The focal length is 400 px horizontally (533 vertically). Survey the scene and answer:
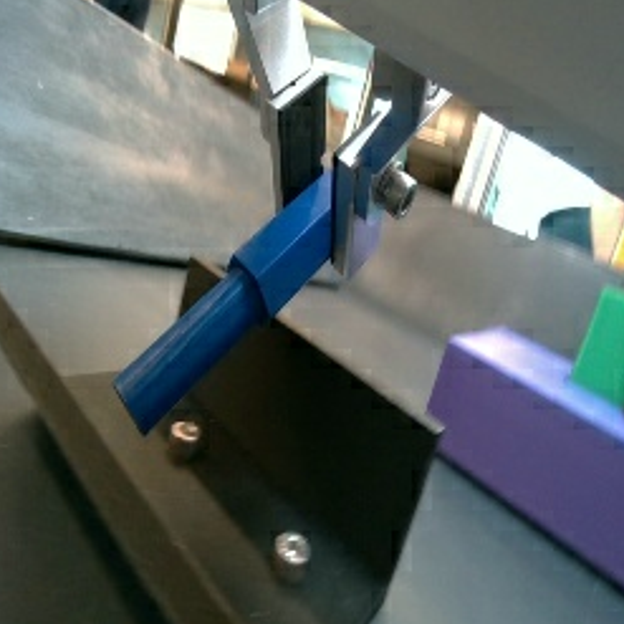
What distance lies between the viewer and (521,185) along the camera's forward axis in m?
1.695

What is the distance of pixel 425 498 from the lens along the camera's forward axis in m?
0.195

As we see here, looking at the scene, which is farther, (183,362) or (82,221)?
(82,221)

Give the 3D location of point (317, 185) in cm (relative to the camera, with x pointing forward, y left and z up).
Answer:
(14.0, -0.2, 3.4)

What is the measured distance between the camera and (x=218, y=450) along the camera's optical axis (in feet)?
0.483

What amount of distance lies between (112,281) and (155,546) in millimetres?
237

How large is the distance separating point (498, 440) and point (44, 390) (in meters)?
0.215

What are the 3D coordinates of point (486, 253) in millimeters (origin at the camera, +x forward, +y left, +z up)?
(525, -231, 58)

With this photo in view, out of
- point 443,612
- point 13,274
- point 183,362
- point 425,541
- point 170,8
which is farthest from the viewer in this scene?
point 170,8

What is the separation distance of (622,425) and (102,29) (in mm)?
466

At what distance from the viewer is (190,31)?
285.4cm

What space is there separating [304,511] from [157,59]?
16.21 inches

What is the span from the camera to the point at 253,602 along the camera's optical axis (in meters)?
0.100

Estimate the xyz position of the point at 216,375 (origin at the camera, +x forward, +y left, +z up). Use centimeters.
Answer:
(16.5, 4.0, -2.0)

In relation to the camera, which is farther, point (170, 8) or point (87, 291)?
point (170, 8)

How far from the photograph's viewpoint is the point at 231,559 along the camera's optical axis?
0.355ft

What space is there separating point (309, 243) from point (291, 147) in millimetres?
27

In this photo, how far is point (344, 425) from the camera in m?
0.132

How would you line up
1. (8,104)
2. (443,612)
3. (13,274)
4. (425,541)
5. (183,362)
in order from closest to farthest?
1. (183,362)
2. (443,612)
3. (425,541)
4. (13,274)
5. (8,104)

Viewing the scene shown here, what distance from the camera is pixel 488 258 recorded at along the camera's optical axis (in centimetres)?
52.3

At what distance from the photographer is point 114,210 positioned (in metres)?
0.311

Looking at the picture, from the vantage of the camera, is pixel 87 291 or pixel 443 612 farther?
pixel 87 291

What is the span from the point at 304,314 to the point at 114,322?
0.209m
